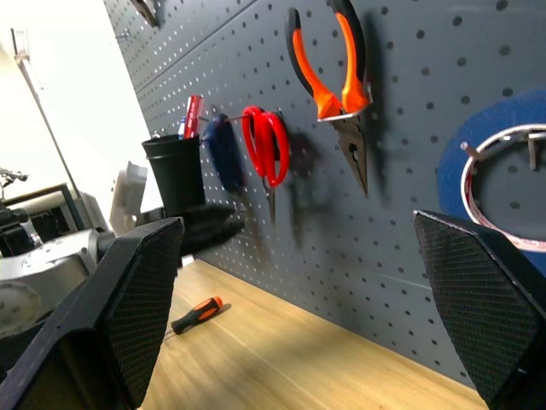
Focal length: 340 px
**Find the distance between pixel 119,203 and the camera. Round it. Tell me briefly.**
Maybe 12 inches.

**Find the distance between pixel 224,275 and the camera. Round it. Tell me briefly.**
Maybe 26 inches.

**Find the distance between pixel 395,309 and the camera. Round it. Tell me briefly.**
Maybe 14 inches.

**Find the distance between pixel 244,161 and the camera. Round it. Tell me briefly.**
Maybe 19 inches.

**Find the distance between pixel 234,373 and the camera. Round it. Tell me briefly.**
Maybe 16 inches.

**Find the distance between pixel 407,95 and the camera. Round it. Tell me briefly.**
Maybe 10 inches.

**So how far away from us is pixel 399,65 in this picture? Round it. Tell me briefly.**
10 inches.

